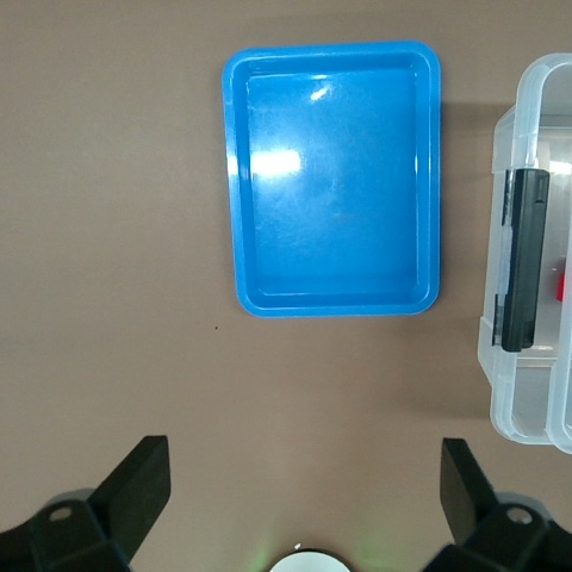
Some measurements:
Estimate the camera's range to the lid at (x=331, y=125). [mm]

Around 588 millimetres

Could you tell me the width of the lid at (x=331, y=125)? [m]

Around 0.263 metres

